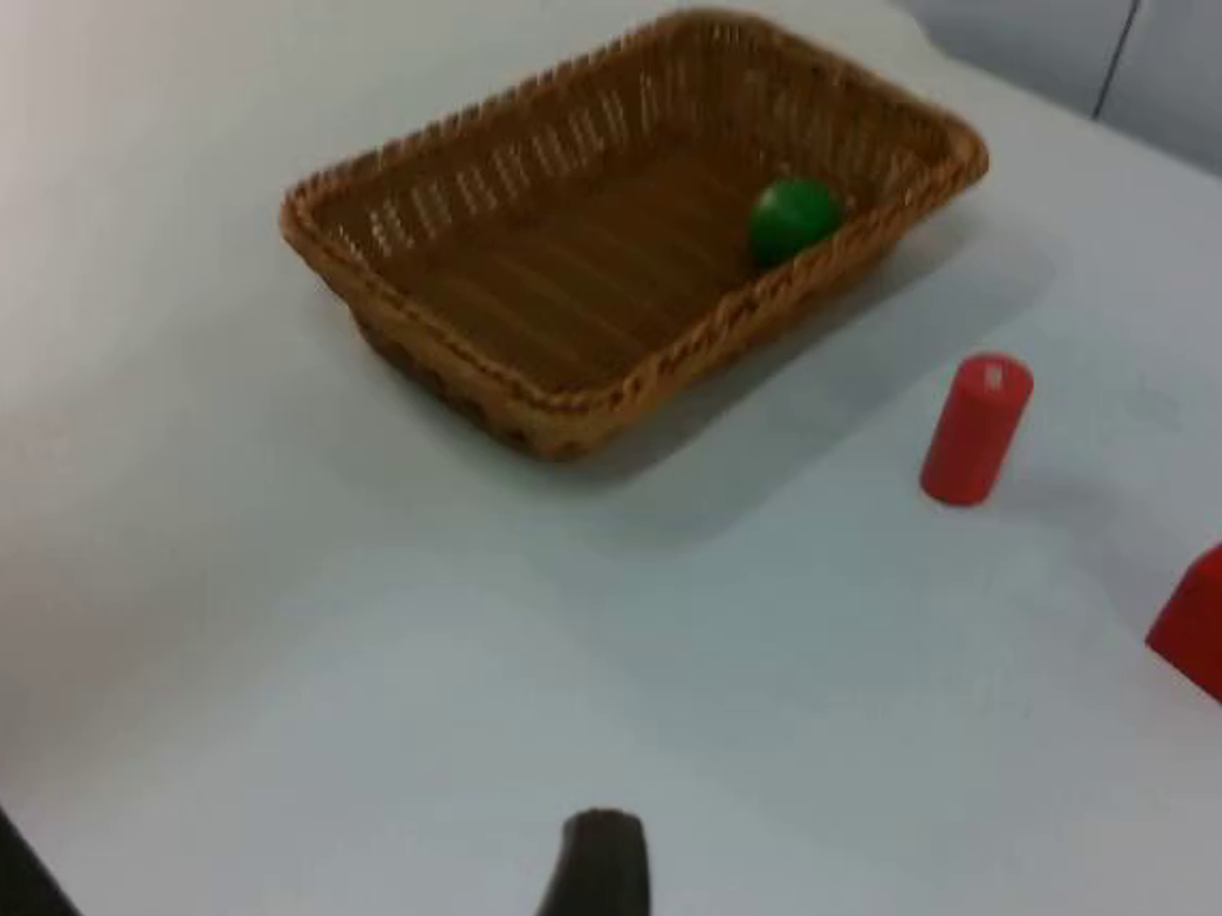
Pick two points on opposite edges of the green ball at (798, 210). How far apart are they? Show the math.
Actual span ≈ 4.1 cm
Edge pixels: (750, 239), (829, 192)
Span in the image = √((829 − 750)² + (239 − 192)²) = 92 px
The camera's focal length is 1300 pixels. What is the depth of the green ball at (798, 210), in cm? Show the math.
Distance from the camera = focal length × actual span ÷ span in the image = 1300 × 4.1 ÷ 92 = 57.9 cm
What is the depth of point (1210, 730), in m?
0.467
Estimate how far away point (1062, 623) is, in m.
0.499
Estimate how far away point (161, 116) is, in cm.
73.1
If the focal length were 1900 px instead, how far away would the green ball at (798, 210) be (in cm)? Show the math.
Distance from the camera = focal length × actual span ÷ span in the image = 1900 × 4.1 ÷ 92 = 84.7 cm
